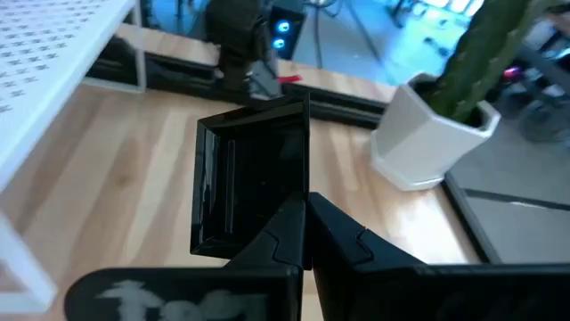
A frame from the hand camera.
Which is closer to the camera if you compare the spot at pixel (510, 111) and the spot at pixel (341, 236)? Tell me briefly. That would be the spot at pixel (341, 236).
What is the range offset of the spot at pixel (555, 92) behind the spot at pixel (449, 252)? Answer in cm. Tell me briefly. 238.6 centimeters more distance.
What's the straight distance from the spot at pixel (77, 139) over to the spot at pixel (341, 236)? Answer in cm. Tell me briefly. Around 38.9 centimeters.
